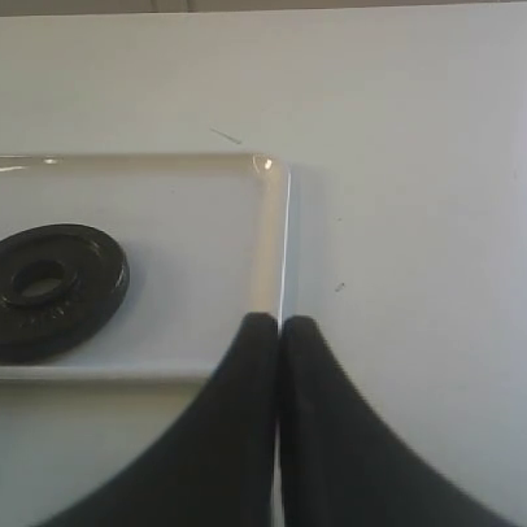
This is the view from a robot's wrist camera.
Question: Give me the side offset to the white tray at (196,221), measured from the fingertips. Tell me briefly.
Answer: Close to 0.051 m to the left.

Question: hmm, the black disc... left of my hand or right? Tell me briefly.
Answer: Going by the photo, left.

Question: Quick check: fingertips to the white tray, along the approach axis, how far? Tell me briefly.
Answer: Estimated 0.286 m.

Question: How far ahead, along the approach direction, is the black disc from the gripper fingers? Tell me briefly.
Answer: Roughly 0.227 m.

